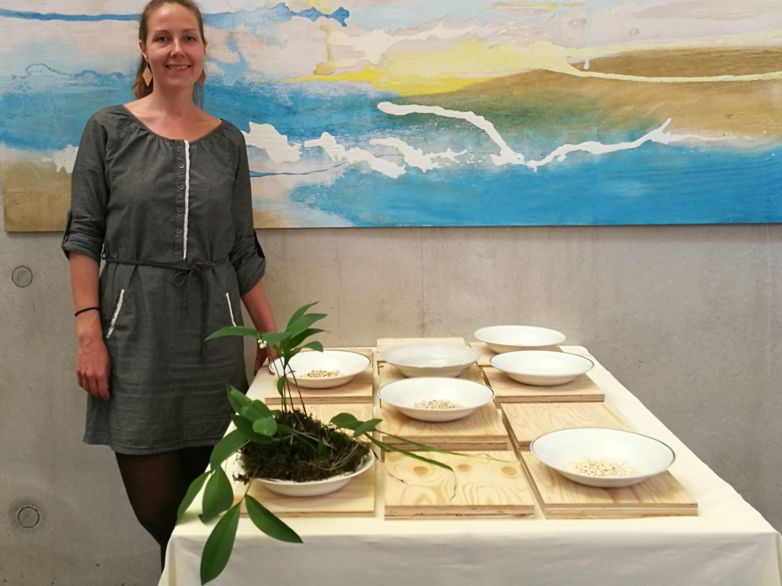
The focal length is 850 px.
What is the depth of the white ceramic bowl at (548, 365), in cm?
184.4
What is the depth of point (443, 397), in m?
1.61
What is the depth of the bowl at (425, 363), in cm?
194.2
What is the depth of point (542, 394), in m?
1.84
